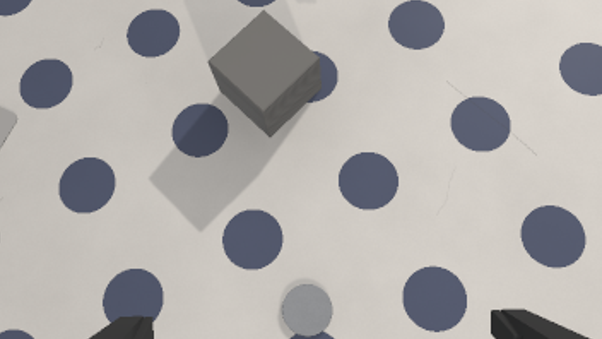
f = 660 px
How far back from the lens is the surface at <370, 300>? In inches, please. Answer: 9.6 in
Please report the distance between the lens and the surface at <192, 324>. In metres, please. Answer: 0.246 m
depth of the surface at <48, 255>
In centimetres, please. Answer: 25.6 cm
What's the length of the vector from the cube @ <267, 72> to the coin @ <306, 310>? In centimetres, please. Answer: 8.7 cm
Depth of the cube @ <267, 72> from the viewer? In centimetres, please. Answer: 24.0 cm
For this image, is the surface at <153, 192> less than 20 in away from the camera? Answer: Yep
